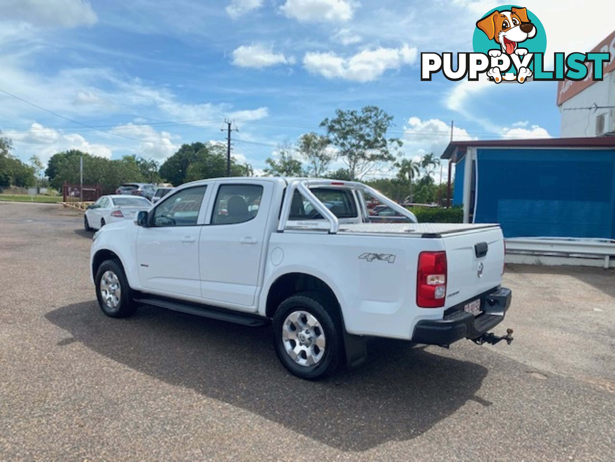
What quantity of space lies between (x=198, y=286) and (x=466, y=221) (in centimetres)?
908

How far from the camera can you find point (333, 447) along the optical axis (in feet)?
10.6

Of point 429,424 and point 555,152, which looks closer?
point 429,424

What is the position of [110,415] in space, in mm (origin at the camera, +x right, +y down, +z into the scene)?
(-1467, 1370, 3564)

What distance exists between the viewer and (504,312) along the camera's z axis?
14.9 feet

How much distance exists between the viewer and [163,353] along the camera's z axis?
16.1ft

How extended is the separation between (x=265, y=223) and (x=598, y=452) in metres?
3.15

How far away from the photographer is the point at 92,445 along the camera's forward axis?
317 cm

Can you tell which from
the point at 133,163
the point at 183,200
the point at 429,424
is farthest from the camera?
the point at 133,163

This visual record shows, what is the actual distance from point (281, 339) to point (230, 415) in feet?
3.16

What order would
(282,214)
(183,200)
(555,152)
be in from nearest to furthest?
(282,214), (183,200), (555,152)

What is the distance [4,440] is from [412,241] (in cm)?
314

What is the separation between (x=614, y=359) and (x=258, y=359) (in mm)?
3850

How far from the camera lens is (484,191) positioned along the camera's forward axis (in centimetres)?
1227

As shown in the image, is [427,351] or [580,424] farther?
[427,351]

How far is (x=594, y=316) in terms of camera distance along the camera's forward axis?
7016mm

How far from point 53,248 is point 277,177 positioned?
33.5 feet

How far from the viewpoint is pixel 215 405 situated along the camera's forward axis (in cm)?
379

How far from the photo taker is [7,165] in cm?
6091

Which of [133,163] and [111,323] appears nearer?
[111,323]

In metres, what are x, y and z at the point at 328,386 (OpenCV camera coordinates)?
(0.19, 1.35, 4.18)

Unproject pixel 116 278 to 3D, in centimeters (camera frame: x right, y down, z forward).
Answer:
(-244, 61, 612)

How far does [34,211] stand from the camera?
29.7m
